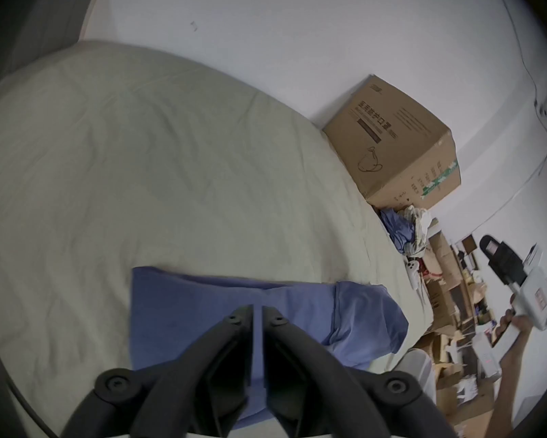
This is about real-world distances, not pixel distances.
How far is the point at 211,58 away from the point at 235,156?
75.0 cm

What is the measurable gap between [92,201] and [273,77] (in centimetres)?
100.5

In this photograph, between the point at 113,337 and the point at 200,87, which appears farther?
the point at 200,87

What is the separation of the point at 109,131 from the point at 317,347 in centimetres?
37.2

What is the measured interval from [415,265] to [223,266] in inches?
33.32

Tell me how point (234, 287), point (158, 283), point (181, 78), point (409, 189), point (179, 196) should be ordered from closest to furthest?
point (158, 283), point (234, 287), point (179, 196), point (181, 78), point (409, 189)

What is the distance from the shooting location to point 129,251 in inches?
6.39

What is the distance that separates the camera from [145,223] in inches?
7.47

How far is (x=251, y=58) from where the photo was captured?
2.383 ft

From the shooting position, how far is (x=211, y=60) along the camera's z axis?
27.22 inches

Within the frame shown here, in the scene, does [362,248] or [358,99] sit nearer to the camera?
[362,248]

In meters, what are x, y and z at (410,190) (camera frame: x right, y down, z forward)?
(0.645, -0.138, 0.760)

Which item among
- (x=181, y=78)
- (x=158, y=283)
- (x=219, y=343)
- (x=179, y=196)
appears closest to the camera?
(x=219, y=343)

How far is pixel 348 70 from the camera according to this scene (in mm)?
822

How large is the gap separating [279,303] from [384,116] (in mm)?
972

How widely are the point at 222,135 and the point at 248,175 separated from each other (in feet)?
0.398

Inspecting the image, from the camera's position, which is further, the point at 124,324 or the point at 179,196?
the point at 179,196

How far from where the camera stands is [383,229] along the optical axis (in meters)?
0.721

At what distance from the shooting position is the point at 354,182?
82.0 centimetres

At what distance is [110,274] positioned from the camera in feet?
0.449

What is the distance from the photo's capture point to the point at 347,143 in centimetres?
94.1

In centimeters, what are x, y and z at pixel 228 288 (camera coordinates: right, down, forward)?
(-5.1, 7.9, 20.7)

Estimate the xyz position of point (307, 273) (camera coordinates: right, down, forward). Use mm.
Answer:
(56, 89, 308)
